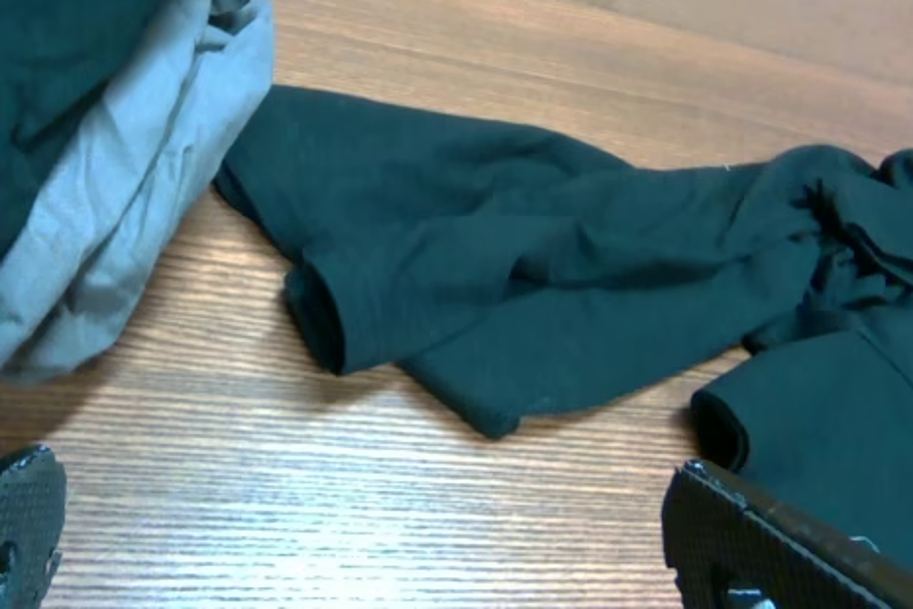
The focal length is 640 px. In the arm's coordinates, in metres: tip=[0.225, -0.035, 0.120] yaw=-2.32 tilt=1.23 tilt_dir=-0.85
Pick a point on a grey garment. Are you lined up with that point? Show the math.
Grey garment: pixel (138, 166)
Going straight down, the gripper lands: below the image
Gap right in the image ≈ -0.058 m
Gap up in the image ≈ 0.108 m
Image right, in the arm's axes = (cos(yaw), sin(yaw)) = (cos(-2.32), sin(-2.32)) = (-0.681, -0.732)
Image up, in the arm's axes = (-sin(yaw), cos(yaw)) = (0.732, -0.681)
Move = gap right · image right + gap up · image up = -0.058 · (-0.681, -0.732) + 0.108 · (0.732, -0.681) = (0.119, -0.031) m
Goal = tip + move = (0.225, -0.035) + (0.119, -0.031) = (0.344, -0.066) m
Length of the move = √(0.119² + (-0.031)²) = 0.123 m
Lined up (within 0.02 m)? 0.123 ≥ 0.02, so no
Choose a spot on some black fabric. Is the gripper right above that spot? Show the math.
Black fabric: pixel (531, 268)
Going straight down, the gripper lands: below the image
Gap right in the image ≈ 0.113 m
Gap up in the image ≈ 0.168 m
Image right, in the arm's axes = (cos(yaw), sin(yaw)) = (cos(-2.32), sin(-2.32)) = (-0.681, -0.732)
Image up, in the arm's axes = (-sin(yaw), cos(yaw)) = (0.732, -0.681)
Move = gap right · image right + gap up · image up = 0.113 · (-0.681, -0.732) + 0.168 · (0.732, -0.681) = (0.046, -0.197) m
Goal = tip + move = (0.225, -0.035) + (0.046, -0.197) = (0.271, -0.232) m
Length of the move = √(0.046² + (-0.197)²) = 0.202 m
Lined up (within 0.02 m)? 0.202 ≥ 0.02, so no
